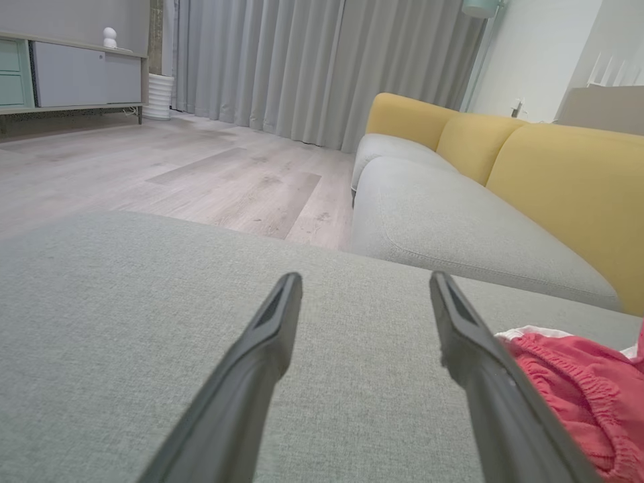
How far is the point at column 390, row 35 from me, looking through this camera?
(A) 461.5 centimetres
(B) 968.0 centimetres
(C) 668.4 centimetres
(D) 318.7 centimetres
D

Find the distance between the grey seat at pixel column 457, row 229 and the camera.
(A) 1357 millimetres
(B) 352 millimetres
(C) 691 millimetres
C

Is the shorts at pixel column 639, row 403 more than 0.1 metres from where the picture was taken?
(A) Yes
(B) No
A

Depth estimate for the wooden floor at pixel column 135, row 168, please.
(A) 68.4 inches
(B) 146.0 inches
A

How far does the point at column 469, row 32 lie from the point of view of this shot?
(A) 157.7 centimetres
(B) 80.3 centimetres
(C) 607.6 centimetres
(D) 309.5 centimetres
D

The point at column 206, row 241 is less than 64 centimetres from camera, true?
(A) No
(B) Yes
B

